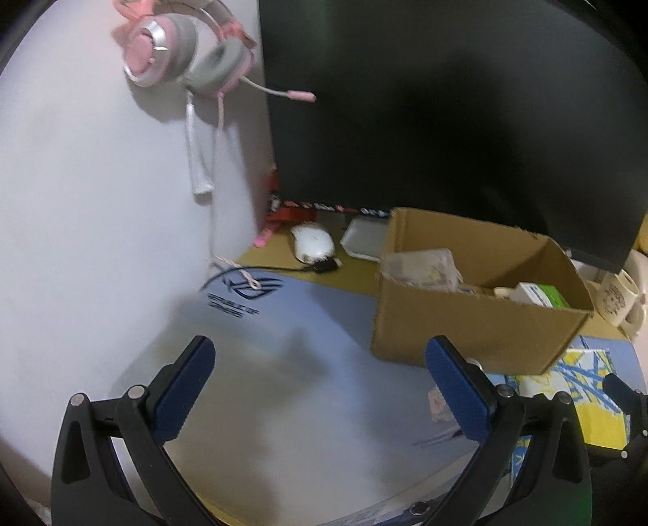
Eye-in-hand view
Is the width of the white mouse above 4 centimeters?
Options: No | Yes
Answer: Yes
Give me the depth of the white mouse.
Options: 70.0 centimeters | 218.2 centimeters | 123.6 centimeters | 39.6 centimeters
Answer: 39.6 centimeters
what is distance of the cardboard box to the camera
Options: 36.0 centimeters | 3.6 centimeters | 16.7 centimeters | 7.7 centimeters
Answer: 16.7 centimeters
